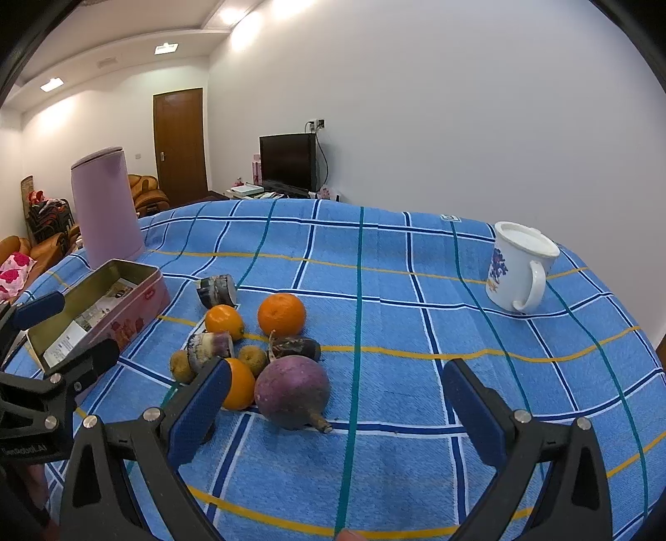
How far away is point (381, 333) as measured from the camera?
24.6 cm

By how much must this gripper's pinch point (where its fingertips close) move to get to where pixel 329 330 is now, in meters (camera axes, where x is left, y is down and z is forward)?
(0.008, 0.007, 0.122)

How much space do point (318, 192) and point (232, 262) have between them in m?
1.573

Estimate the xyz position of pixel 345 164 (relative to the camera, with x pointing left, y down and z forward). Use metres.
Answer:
(-0.066, -0.847, 1.623)

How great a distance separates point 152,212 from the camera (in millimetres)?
2664

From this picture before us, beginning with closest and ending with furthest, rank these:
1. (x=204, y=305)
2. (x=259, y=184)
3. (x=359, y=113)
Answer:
(x=204, y=305) < (x=359, y=113) < (x=259, y=184)

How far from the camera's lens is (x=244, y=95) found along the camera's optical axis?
2.213m

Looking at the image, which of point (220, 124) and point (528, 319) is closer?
point (528, 319)

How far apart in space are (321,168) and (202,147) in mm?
3149

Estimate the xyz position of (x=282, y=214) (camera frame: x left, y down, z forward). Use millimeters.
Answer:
(93, -125, 419)

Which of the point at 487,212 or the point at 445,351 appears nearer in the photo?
the point at 445,351

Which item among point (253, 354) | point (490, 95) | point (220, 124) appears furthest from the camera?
point (220, 124)

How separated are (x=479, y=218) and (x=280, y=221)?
1.097 m

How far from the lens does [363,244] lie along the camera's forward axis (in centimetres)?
38.8

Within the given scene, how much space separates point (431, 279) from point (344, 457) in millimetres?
266

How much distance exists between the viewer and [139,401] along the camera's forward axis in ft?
0.517

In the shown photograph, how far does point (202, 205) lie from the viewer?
0.450 meters

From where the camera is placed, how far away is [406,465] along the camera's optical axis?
5.34 inches

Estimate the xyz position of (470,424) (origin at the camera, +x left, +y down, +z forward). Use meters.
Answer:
(-0.048, 0.050, 0.073)

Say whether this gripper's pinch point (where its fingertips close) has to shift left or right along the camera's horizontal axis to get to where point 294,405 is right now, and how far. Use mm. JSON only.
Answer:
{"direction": "left", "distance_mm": 26}

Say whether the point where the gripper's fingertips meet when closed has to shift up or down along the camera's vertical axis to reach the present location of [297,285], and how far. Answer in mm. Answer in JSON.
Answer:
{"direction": "up", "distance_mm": 39}

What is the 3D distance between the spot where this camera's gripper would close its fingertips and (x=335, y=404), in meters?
0.075

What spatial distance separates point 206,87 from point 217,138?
3.937 feet

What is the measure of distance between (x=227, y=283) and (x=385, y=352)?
0.183 metres

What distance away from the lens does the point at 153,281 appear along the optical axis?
0.248 meters

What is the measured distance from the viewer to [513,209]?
0.954 m

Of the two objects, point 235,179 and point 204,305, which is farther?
point 235,179
